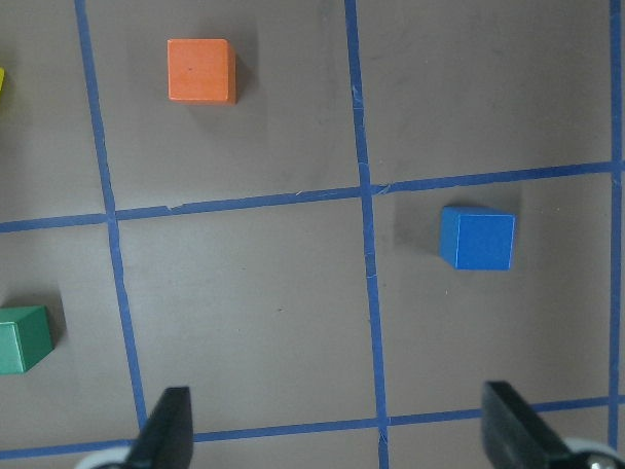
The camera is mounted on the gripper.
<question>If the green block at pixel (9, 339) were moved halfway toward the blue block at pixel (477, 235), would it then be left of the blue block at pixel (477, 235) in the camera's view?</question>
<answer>Yes.</answer>
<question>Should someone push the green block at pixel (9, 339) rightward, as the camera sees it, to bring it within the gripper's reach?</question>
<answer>Yes.</answer>
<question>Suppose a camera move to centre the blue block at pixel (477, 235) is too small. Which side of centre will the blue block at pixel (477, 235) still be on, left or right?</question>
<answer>Right.</answer>
